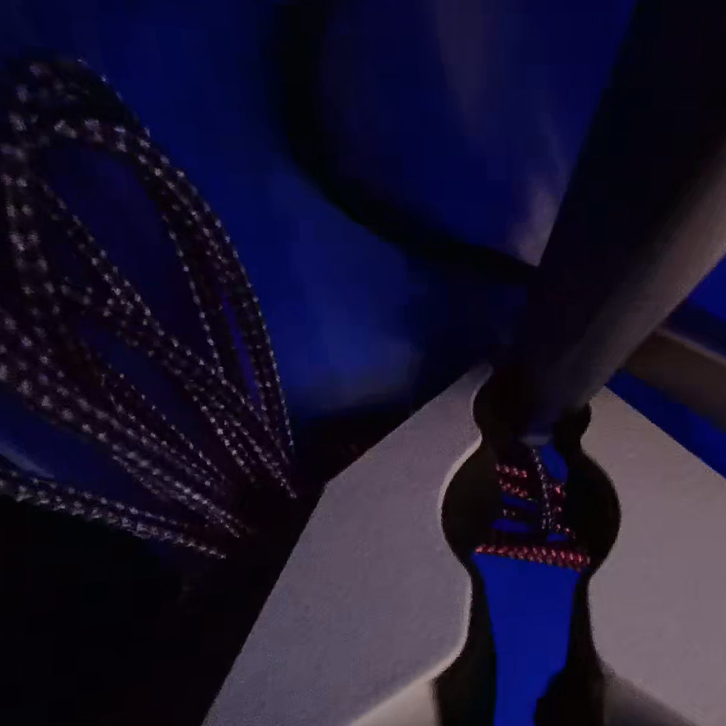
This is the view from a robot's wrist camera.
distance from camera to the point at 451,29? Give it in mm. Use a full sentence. The point at 451,29 lies at roughly 109 millimeters from the camera.
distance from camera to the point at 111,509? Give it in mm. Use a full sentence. The point at 111,509 lies at roughly 114 millimeters from the camera.
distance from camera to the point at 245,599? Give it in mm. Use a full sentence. The point at 245,599 lies at roughly 82 millimeters from the camera.
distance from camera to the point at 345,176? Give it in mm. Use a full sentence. The point at 345,176 lies at roughly 118 millimeters from the camera.
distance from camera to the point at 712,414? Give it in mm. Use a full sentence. The point at 712,414 lies at roughly 96 millimeters from the camera.
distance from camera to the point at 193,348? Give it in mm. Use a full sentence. The point at 193,348 lies at roughly 119 millimeters from the camera.
